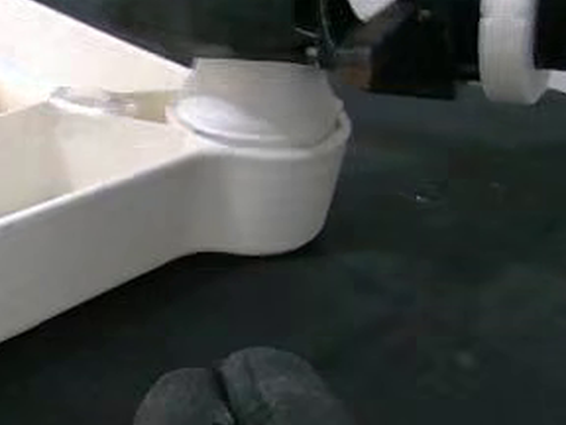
**Question:** Please tell me the depth of the round corner socket near (262, 158) as seen from the camera.
A) 23.2 cm
B) 40.4 cm
C) 13.3 cm
D) 7.6 cm
**Answer:** A) 23.2 cm

**Question:** what is distance of the point at (195, 203) to the camera
A) 69.4 cm
B) 13.2 cm
C) 23.0 cm
D) 39.9 cm
**Answer:** C) 23.0 cm

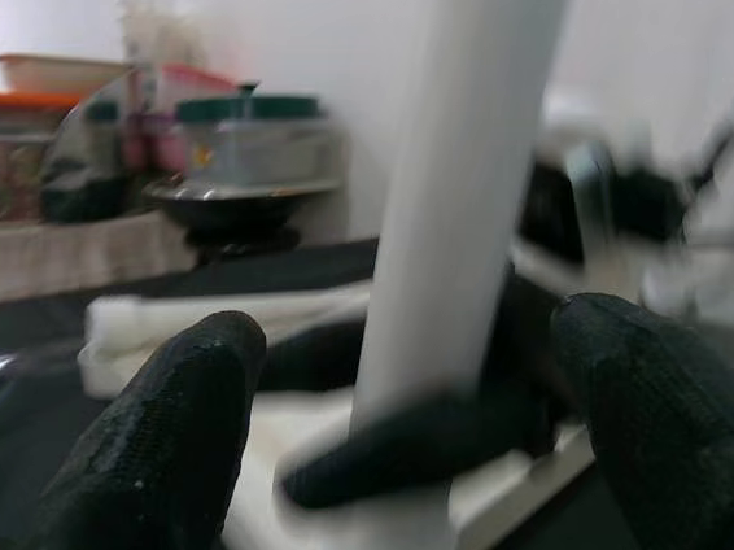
**Question:** Please tell me the depth of the point at (448, 267) as seen from the camera.
A) 26.4 cm
B) 7.3 cm
C) 13.9 cm
D) 3.8 cm
**Answer:** C) 13.9 cm

**Question:** what is distance of the leg near (463, 213) to the camera
A) 13.5 cm
B) 53.0 cm
C) 26.8 cm
D) 104.9 cm
**Answer:** A) 13.5 cm

